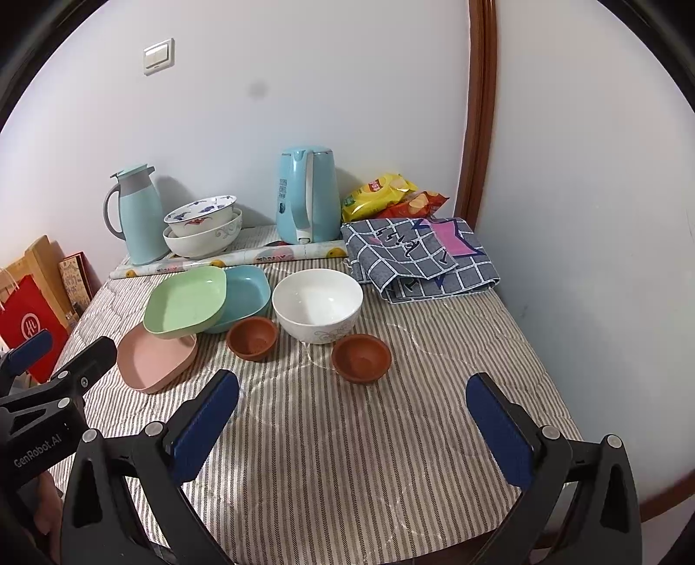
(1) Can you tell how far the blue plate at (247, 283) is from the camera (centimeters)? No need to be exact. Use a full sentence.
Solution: The blue plate at (247, 283) appears at a camera distance of 45 cm.
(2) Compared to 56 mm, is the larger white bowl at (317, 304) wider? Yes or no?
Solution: Yes
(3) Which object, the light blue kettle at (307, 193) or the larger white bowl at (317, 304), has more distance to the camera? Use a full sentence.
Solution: Comparing how far the light blue kettle at (307, 193) and the larger white bowl at (317, 304) are from the camera, the farther is the light blue kettle.
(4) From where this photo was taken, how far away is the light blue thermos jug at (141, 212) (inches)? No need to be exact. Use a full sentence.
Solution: In this image, the depth of the light blue thermos jug at (141, 212) is roughly 18 in.
